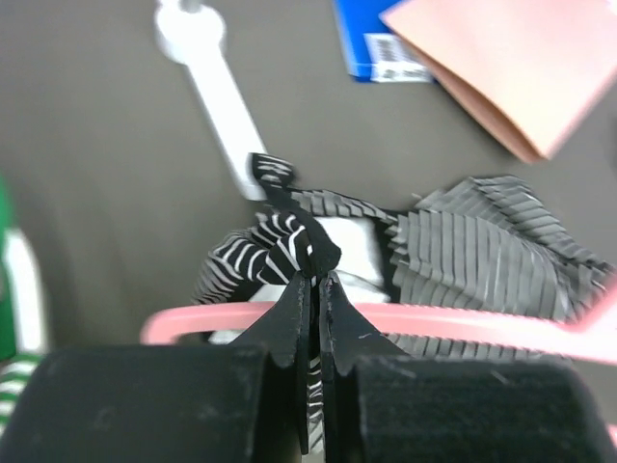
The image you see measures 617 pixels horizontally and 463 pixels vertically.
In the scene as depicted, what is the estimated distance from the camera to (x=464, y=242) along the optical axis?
1.052 feet

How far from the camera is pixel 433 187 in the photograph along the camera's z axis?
40.3 cm

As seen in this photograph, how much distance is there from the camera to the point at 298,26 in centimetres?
41.7

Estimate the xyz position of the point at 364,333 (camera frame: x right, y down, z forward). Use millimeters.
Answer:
(12, 23, 85)

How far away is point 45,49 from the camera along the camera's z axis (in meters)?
0.34

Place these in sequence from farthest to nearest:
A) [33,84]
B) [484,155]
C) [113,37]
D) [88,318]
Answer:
[484,155] → [113,37] → [33,84] → [88,318]

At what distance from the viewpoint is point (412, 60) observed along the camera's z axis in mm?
425

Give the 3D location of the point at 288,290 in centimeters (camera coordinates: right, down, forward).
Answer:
(-0.8, 1.9, 12.0)

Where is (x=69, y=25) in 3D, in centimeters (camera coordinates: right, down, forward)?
(-23.1, -19.6, 35.3)

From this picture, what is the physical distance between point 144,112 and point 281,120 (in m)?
0.13

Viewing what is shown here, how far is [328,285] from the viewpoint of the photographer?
0.12 m

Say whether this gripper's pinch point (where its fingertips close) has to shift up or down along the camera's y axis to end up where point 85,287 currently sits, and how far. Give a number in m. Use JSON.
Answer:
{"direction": "down", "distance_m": 0.025}

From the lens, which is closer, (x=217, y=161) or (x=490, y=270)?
(x=490, y=270)

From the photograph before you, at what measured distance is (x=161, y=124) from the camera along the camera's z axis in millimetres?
348

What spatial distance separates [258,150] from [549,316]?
28.9 cm

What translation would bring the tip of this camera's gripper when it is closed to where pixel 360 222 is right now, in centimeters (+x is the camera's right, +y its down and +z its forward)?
(3.7, -2.7, 16.1)

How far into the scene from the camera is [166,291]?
31.2 centimetres

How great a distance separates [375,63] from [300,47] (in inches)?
3.31

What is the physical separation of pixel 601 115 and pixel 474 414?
622mm

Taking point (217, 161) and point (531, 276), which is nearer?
point (531, 276)

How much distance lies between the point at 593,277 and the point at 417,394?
1.330 feet

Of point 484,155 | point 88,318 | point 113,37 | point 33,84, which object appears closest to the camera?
point 88,318

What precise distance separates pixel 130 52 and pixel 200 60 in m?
0.07

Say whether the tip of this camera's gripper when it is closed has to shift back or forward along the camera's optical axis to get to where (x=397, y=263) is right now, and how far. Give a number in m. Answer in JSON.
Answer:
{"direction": "forward", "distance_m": 0.166}

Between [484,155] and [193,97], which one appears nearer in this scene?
[193,97]

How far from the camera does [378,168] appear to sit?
1.289 ft

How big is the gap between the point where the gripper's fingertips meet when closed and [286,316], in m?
0.05
